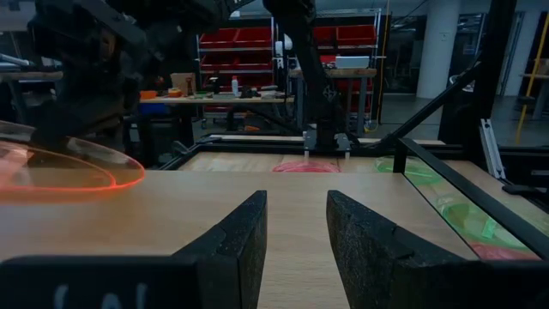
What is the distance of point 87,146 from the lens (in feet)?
1.06

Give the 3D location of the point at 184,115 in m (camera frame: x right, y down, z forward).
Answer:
(-1.006, -0.454, 3.012)

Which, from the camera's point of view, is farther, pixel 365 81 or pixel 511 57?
pixel 511 57

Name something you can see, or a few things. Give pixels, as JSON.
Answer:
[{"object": "board", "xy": [283, 196]}]

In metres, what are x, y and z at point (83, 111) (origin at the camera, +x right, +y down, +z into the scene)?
(-0.179, -0.043, 0.255)

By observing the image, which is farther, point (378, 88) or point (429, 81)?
point (429, 81)

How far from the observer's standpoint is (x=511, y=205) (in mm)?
492

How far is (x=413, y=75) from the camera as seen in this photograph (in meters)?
4.39

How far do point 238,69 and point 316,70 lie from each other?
11.810 ft

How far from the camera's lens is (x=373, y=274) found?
0.07m

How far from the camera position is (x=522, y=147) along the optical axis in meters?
0.75

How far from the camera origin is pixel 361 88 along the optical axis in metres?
2.58

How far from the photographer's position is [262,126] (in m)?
2.71

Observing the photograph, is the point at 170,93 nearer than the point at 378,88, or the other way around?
the point at 170,93

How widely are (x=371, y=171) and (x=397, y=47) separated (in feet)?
14.51

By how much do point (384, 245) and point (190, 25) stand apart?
37.0cm

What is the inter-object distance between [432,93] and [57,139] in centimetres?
503.9

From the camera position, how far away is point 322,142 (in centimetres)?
75.9
